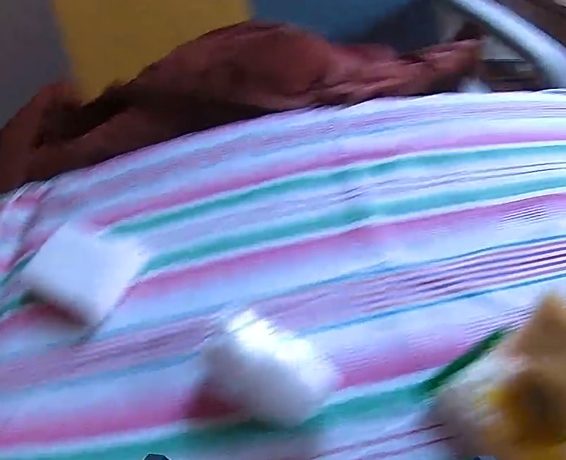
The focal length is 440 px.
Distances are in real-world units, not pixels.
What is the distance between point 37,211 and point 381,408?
15.01 inches

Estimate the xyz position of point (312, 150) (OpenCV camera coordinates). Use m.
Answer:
(0.024, -0.068, 0.362)

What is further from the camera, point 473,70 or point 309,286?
point 473,70

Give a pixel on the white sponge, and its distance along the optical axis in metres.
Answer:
(82, 269), 0.283 metres

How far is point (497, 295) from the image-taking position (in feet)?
0.765

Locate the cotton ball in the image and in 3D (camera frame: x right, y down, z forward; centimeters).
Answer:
(269, 372), at (-0.7, 6.4, 18.9)

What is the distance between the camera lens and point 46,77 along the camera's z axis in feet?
2.717

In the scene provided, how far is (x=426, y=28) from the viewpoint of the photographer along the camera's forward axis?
0.827 meters

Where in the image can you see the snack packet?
[548,403]

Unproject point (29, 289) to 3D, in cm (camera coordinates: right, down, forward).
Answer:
(-19.7, 3.4, 29.5)

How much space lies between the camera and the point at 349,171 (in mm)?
334

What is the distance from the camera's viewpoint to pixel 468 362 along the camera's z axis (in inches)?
7.61

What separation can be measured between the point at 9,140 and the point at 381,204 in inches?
20.58

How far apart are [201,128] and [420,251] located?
29.8 centimetres

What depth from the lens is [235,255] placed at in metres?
0.291

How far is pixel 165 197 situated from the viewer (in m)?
0.353

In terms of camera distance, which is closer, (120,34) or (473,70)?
(473,70)

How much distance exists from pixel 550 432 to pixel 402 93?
40.9 centimetres

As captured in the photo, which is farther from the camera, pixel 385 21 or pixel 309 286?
pixel 385 21

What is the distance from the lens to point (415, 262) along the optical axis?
262 mm
